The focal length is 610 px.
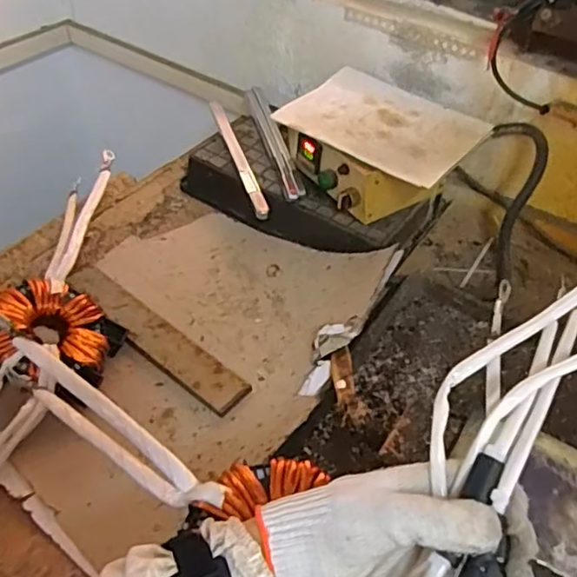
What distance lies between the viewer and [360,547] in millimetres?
344

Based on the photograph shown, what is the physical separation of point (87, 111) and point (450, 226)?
968mm

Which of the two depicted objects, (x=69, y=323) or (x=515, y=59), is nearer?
(x=69, y=323)

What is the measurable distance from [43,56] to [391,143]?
35.42 inches

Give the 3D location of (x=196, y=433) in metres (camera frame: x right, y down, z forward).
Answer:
(-0.103, 0.163, 0.684)

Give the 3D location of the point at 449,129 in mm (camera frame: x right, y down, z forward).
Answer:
(228, -226, 861)

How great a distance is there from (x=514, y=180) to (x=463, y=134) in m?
0.162

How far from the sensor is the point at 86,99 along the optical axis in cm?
145.3

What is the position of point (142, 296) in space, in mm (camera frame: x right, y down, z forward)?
(-198, 11, 828)

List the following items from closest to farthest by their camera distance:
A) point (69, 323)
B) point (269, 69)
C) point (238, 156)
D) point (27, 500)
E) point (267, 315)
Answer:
1. point (27, 500)
2. point (69, 323)
3. point (267, 315)
4. point (238, 156)
5. point (269, 69)

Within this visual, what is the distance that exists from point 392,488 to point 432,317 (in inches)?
18.34

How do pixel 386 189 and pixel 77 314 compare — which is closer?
pixel 77 314

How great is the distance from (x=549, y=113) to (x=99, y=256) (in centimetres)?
66.9

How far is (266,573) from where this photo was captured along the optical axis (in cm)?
34.9

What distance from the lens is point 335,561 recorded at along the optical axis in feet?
1.159

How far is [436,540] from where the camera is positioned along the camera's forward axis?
13.12 inches

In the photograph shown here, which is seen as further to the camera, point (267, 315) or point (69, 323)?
point (267, 315)

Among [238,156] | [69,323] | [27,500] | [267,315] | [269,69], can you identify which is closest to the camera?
[27,500]

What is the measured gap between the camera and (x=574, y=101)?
32.47 inches

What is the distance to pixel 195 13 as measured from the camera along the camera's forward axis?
1.151m

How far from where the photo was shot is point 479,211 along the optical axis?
3.201 feet

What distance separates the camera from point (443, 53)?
90.5 cm

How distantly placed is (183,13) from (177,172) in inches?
14.23
